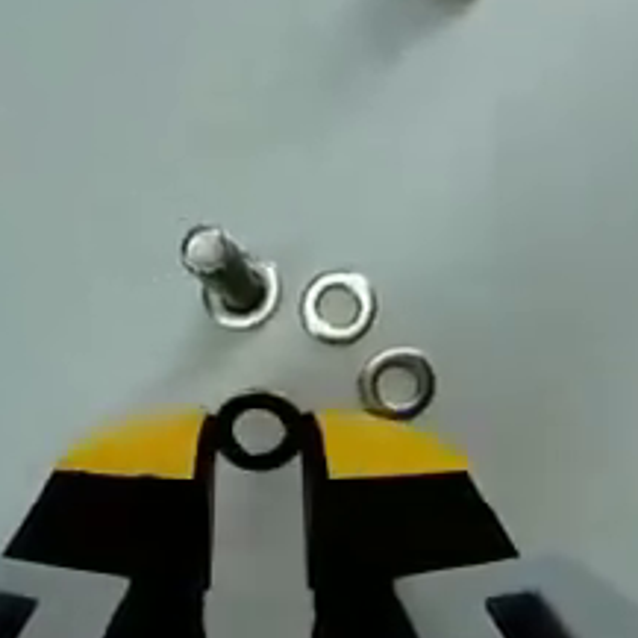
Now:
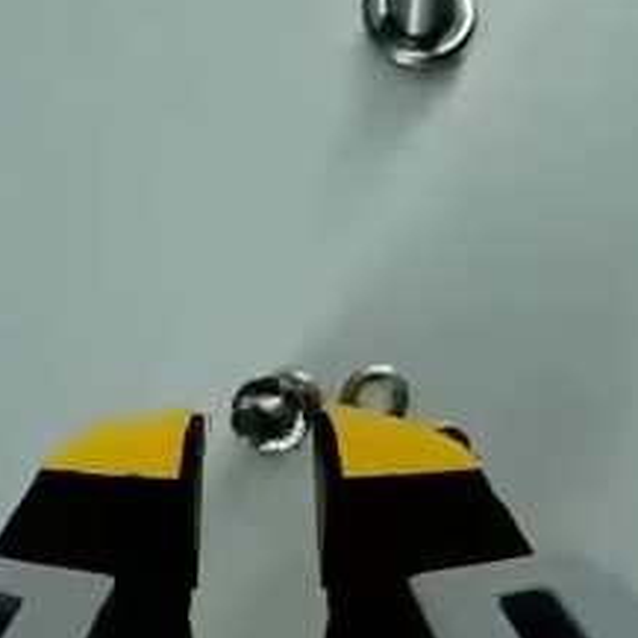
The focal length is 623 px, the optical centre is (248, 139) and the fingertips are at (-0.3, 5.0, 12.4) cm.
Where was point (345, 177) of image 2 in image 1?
[345, 83]
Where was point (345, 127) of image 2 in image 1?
[357, 28]
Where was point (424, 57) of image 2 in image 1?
out of view
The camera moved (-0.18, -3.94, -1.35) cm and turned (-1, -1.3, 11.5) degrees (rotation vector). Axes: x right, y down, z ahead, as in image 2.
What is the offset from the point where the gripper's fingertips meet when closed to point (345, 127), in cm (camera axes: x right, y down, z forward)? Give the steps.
Match in image 1: (357, 28)
Lens distortion: small
Corrected for the turn = (357, 28) rotated by (1, 1.3, -11.5) degrees = (346, -5)
Shift in y = -5 - 127 = -132 px
Pixels from centre = -5 - 139 = -144 px
Depth = (focal length × move down - pixels from centre × move ahead) / shift = (623 × (-3.94) - (-144) × (-1.35)) / (-132) = (-2454.62 - 194.4) / (-132) = -2649.02 / (-132) = 20.1 cm
Right of the camera = (x - centre x) × depth / focal length = (345 - 248) × 20.1 / 623 = 3.1 cm
Down from the camera = (y - centre y) × depth / focal length = (127 - 139) × 20.1 / 623 = -0.4 cm
From the fingertips = (right, down, depth) - fingertips = (3.1, -0.4, 20.1) - (-0.3, 5.0, 12.4) = (3.4, -5.4, 7.7) cm
Between the fingers? no
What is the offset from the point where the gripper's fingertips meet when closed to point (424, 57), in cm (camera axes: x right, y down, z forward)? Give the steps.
Match in image 1: out of view, so can't triangulate
Estimated depth ≈ 18.3 cm
Right of the camera ≈ 5.4 cm
Down from the camera ≈ -2.5 cm
From the fingertips = (right, down, depth) - fingertips = (5.4, -2.5, 18.3) - (-0.3, 5.0, 12.4) = (5.7, -7.5, 5.9) cm
Between the fingers? no
